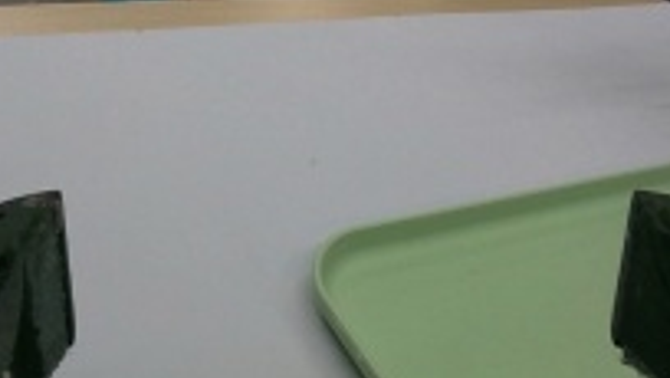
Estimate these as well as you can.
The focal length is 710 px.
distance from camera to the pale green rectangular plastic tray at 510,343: 10.9 in
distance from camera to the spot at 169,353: 9.5 in
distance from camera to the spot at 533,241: 13.2 in
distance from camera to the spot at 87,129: 13.4 in
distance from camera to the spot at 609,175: 14.9 in
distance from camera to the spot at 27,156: 12.3 in
